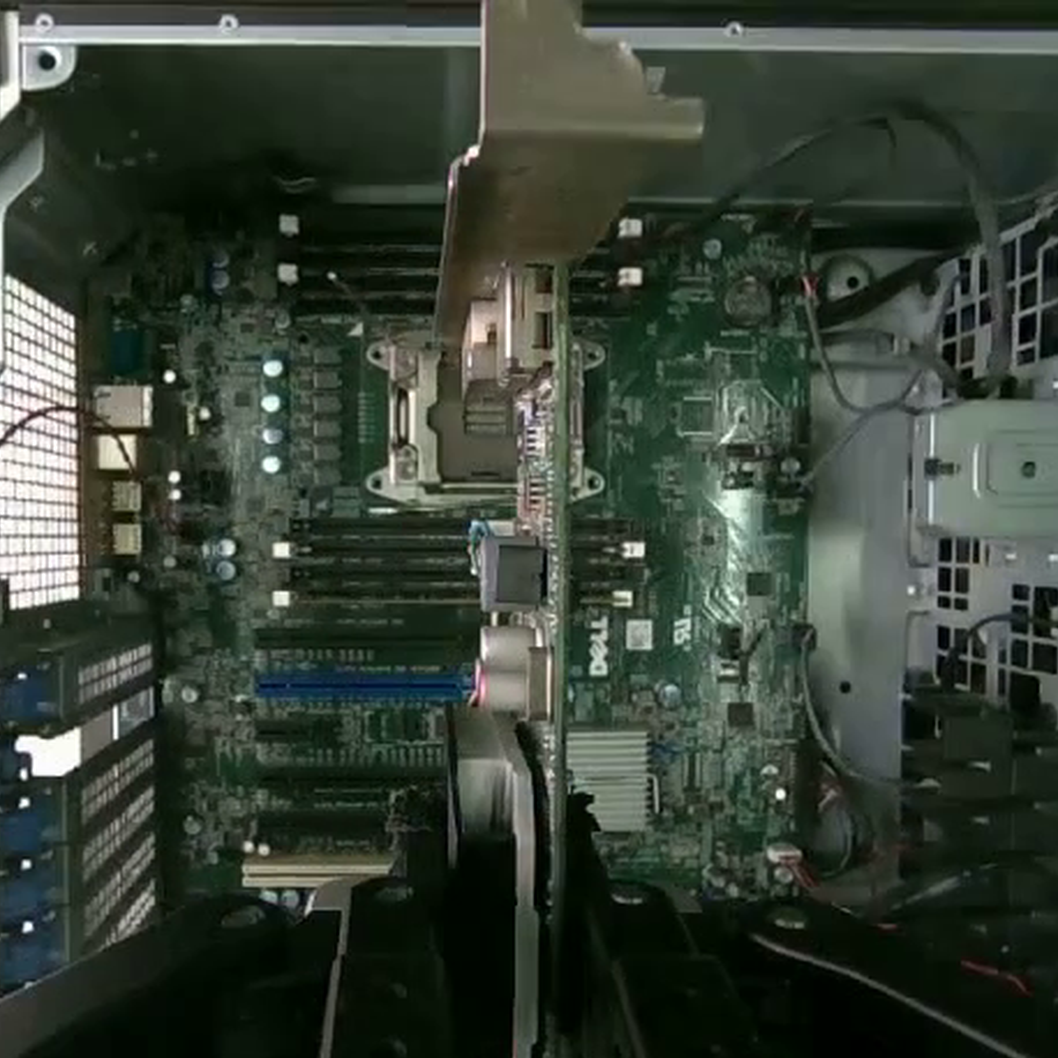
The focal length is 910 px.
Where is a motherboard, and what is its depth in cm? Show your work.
Pixel: (317, 513)
Endpoints: (105, 562), (805, 562)
Apparent size = 805 - 105 = 700 px
Real size: about 30.1 cm
Distance = focal length * real size / apparent size = 910 * 30.1 / 700 = 39.1 cm
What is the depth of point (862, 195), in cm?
37.9
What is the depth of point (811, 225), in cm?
39.6
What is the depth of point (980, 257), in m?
0.38
